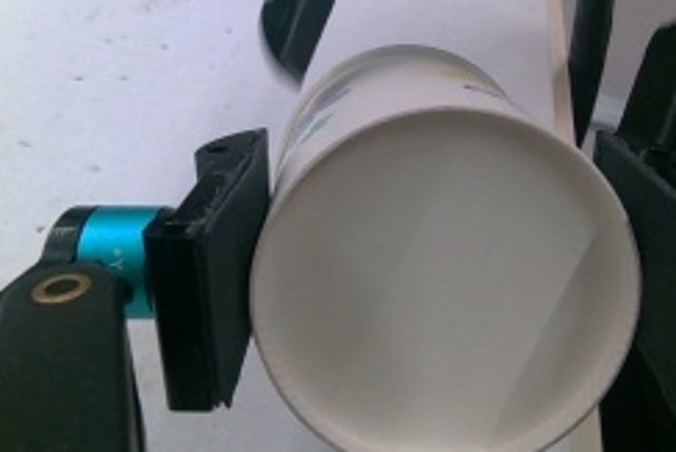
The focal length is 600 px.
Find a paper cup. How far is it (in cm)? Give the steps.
Position in the image: (444, 289)
Opposite edges: (266, 223), (634, 315)
Apparent size = √((634 − 266)² + (315 − 223)²) = 379 px
True size ≈ 5.3 cm
Depth = focal length × true size / apparent size = 600 × 5.3 / 379 = 8.4 cm
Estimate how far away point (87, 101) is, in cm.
26.4
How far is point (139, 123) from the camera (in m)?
0.260
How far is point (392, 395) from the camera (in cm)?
8.6
